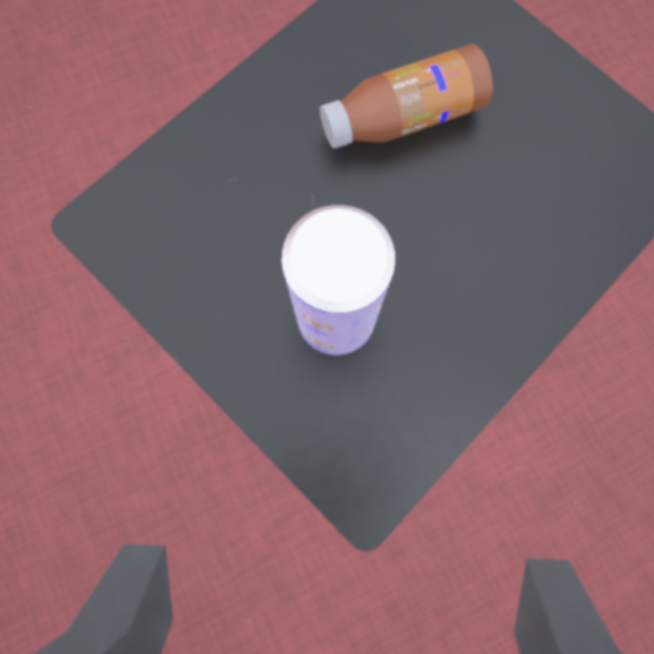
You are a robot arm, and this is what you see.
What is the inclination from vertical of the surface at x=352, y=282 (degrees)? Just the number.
90

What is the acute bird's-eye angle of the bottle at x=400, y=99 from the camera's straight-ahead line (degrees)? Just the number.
71

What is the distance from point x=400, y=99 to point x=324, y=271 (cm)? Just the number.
18

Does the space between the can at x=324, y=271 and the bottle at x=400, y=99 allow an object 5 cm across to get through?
Yes.

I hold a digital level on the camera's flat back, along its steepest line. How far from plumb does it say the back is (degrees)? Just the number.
78

